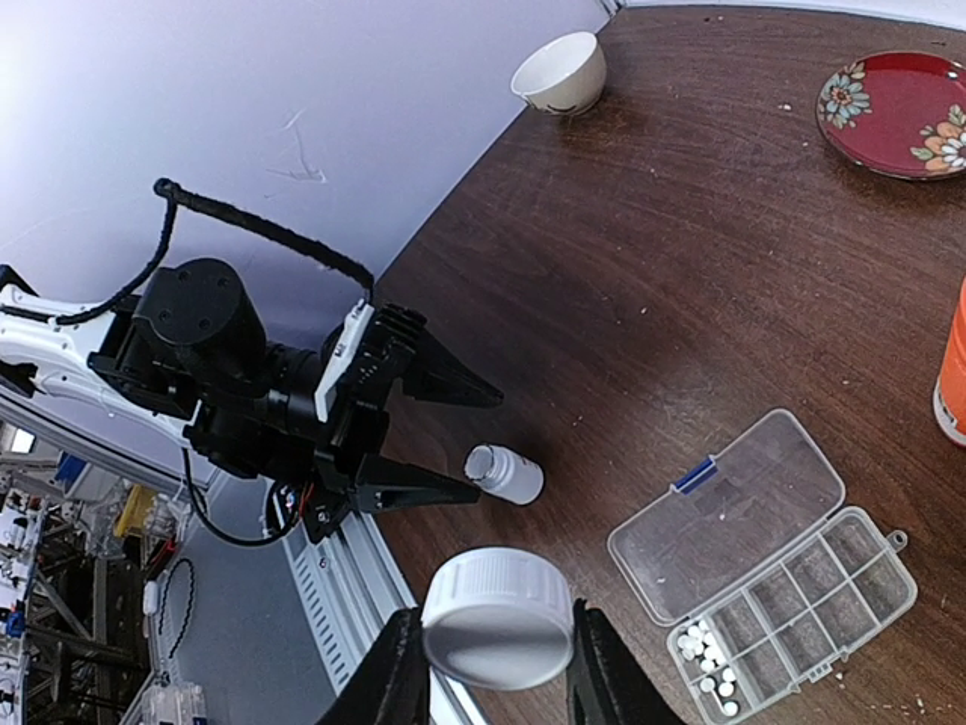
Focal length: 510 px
- Can I get the width of the white bottle seen at column 501, row 472, in cm? A rough figure will do.
- 3 cm.
- Tell me which of the pill organizer seen at column 752, row 552 and the white bottle seen at column 501, row 472 sits nearer to the lens.
- The pill organizer.
